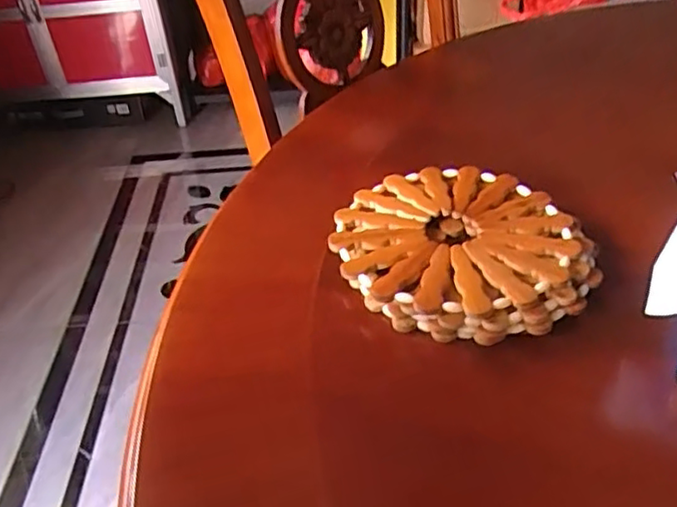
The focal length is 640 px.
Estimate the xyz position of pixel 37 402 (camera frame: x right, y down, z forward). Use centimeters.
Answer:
(-60.9, 30.2, 128.4)

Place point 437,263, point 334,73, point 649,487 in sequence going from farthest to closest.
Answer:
1. point 334,73
2. point 437,263
3. point 649,487

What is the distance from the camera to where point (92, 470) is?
1184 millimetres

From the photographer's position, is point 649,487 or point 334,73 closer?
point 649,487

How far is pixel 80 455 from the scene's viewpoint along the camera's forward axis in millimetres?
1194

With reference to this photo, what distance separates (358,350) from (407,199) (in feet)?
0.430

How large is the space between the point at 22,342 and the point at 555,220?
1303 mm

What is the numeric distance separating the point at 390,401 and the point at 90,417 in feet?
3.454

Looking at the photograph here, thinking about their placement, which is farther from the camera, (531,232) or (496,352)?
(531,232)

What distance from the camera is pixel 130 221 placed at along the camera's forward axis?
1.985 meters

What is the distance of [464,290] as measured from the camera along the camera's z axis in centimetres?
41.1

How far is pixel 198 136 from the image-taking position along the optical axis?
7.121ft

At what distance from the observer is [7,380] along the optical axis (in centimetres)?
131.7

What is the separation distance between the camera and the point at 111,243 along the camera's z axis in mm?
1948

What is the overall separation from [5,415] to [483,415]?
1.168 meters

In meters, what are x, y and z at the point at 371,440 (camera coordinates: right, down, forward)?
(0.019, 0.109, 0.371)

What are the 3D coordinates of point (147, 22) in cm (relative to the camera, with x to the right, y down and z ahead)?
(-58.8, -71.1, 195.7)

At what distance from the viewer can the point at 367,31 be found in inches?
33.52

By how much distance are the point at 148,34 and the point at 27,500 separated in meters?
1.358

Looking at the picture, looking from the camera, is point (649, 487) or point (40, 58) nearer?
point (649, 487)

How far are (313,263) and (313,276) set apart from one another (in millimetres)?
11

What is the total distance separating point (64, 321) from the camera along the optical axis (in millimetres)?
1510

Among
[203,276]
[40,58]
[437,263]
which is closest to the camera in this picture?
[437,263]
